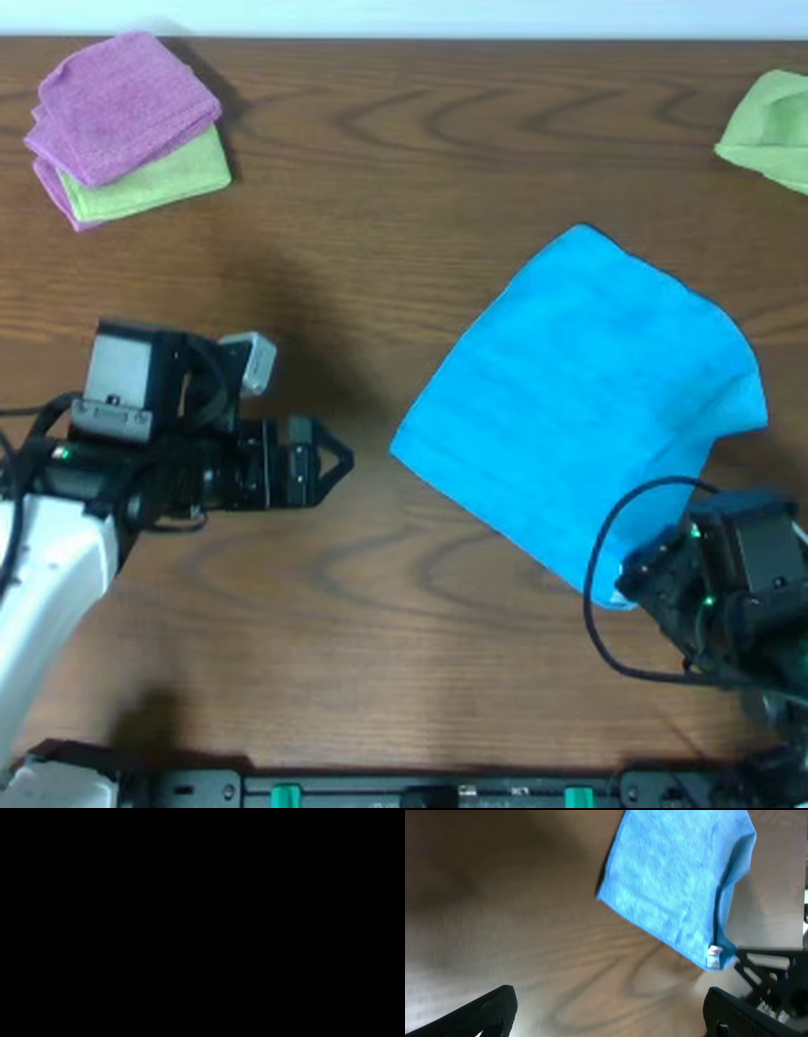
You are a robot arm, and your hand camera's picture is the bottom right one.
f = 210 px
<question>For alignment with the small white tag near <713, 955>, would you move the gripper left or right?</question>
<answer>right</answer>
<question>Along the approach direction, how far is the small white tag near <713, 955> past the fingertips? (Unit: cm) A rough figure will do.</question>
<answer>around 21 cm</answer>
